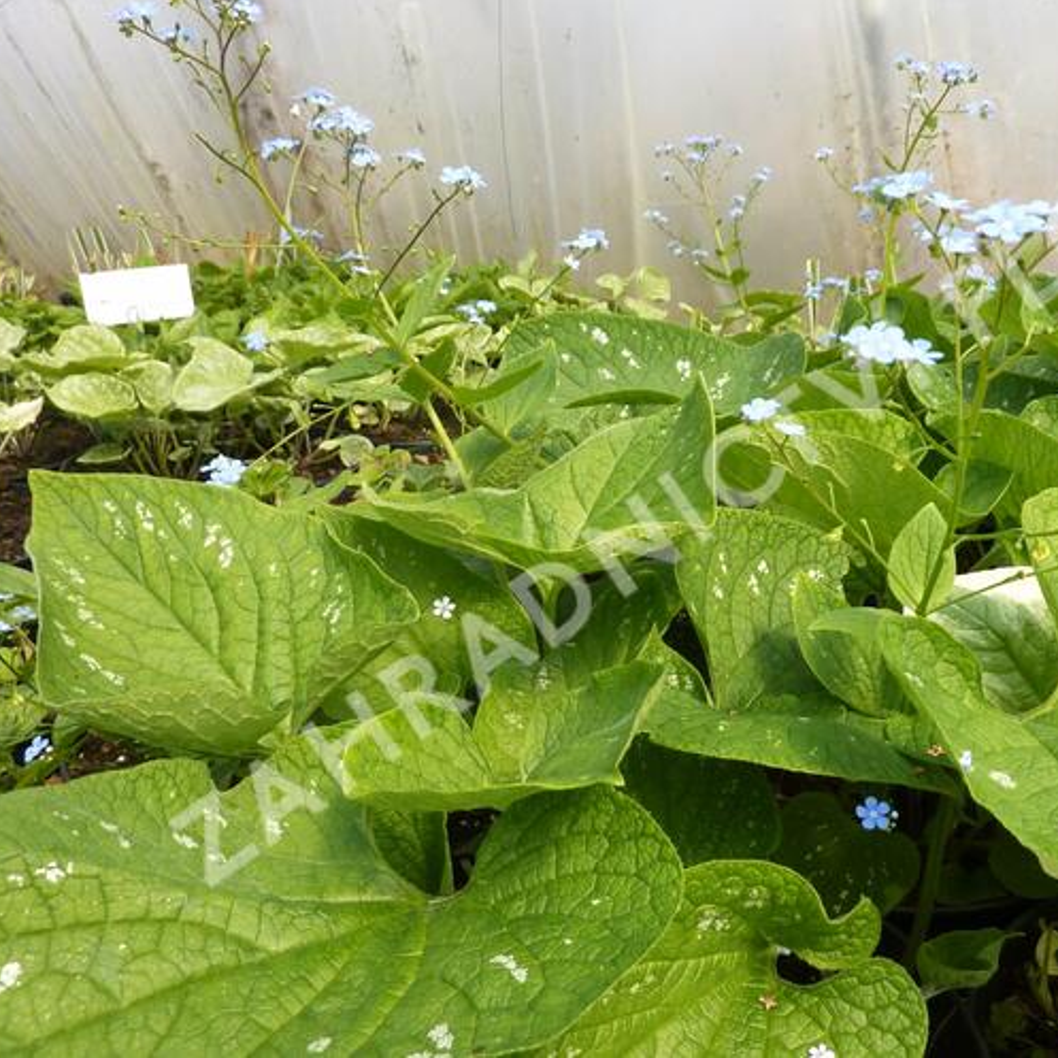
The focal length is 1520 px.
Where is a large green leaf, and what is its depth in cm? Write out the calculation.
Pixel: (194, 609)
Endpoints: (41, 580), (394, 635)
Size in the image = √((394 − 41)² + (635 − 580)²) = 357 px
True size ≈ 8.3 cm
Distance = focal length × true size / size in the image = 1520 × 8.3 / 357 = 35.3 cm
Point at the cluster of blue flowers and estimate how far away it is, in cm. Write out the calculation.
Pixel: (888, 345)
Endpoints: (841, 337), (941, 356)
Size in the image = √((941 − 841)² + (356 − 337)²) = 102 px
True size ≈ 2.2 cm
Distance = focal length × true size / size in the image = 1520 × 2.2 / 102 = 32.8 cm
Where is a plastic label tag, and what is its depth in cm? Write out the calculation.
Pixel: (137, 294)
Endpoints: (86, 299), (190, 290)
Size in the image = √((190 − 86)² + (299 − 290)²) = 104 px
True size ≈ 5.9 cm
Distance = focal length × true size / size in the image = 1520 × 5.9 / 104 = 86.2 cm
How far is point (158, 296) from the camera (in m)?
0.862
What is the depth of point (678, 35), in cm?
115.7
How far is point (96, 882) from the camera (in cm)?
28.6
